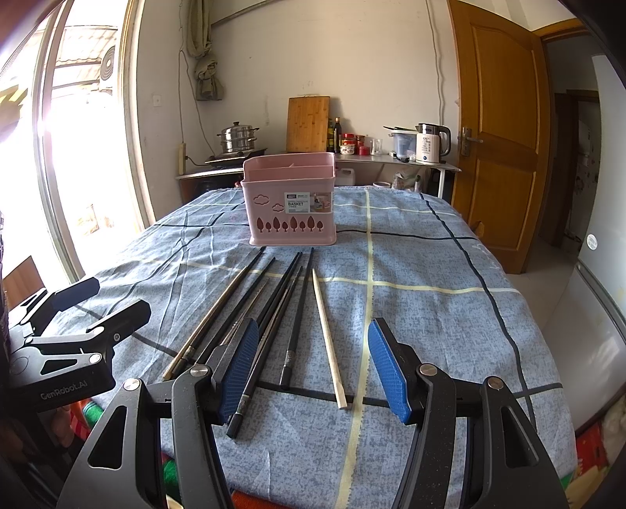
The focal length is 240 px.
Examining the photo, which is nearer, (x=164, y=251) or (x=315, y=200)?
(x=315, y=200)

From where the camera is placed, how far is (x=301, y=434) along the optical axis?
0.141 m

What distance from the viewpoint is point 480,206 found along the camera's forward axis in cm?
125.7

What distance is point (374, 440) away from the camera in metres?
0.131

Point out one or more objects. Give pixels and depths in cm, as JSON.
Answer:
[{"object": "wooden door", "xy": [497, 129], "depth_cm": 97.0}, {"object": "bamboo cutting board", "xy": [308, 123], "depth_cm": 152.0}, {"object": "white electric kettle", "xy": [431, 143], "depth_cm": 107.7}, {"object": "stacked stainless-steel steamer pot", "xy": [239, 137], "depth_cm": 141.3}]

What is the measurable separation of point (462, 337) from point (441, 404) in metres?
0.189

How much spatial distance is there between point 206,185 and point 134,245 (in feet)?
4.373

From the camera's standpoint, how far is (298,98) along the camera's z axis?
146.1 cm

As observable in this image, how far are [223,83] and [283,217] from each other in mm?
1900

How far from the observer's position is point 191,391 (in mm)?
62

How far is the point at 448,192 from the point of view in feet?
4.295

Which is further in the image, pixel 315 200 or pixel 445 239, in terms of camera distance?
pixel 445 239

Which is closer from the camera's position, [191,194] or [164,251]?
[164,251]

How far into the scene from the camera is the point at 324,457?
0.406 ft

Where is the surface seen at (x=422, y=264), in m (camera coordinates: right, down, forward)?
(0.158, 0.001, 0.318)

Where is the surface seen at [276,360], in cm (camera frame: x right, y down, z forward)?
(-3.2, 8.7, 20.2)

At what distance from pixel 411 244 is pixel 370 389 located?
0.897 feet

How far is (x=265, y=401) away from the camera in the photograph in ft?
0.544
